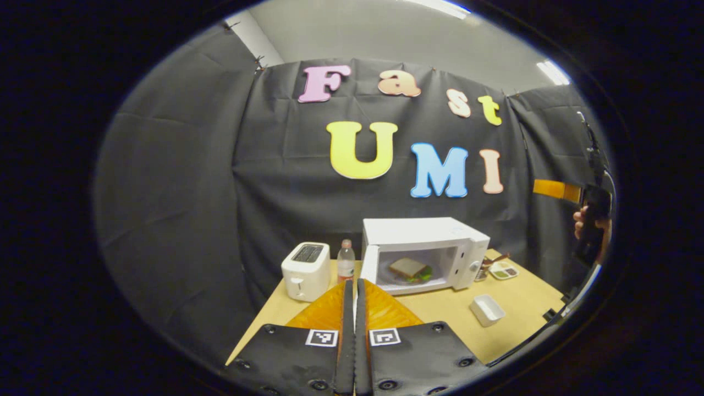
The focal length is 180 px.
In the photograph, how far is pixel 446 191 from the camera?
88.1 cm

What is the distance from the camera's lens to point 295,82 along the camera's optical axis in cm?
78.0

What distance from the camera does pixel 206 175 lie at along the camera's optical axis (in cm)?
57.2

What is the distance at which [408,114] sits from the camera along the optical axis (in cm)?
83.4

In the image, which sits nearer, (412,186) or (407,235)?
(407,235)

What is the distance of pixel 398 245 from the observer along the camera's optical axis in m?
0.489

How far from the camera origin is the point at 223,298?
1.869ft

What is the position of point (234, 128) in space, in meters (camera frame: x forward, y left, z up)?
(0.708, 0.634, 0.441)

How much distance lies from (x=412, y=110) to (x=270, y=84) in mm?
876

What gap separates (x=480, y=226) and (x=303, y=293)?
3.463 feet

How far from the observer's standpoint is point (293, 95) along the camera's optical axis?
0.791 m

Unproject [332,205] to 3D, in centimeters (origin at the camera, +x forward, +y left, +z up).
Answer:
(84.6, 9.7, -2.2)

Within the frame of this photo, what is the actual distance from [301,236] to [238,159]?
22.84 inches

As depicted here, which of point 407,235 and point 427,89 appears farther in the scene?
point 427,89

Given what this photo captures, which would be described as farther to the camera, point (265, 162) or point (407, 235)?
point (265, 162)

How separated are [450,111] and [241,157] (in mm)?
1239

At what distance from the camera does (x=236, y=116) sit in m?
0.705

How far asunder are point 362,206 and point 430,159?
470 mm

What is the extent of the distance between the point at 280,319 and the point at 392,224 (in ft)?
1.905

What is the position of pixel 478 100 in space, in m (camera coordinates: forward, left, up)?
(0.778, -0.872, 0.796)

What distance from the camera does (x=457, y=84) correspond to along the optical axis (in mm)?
763
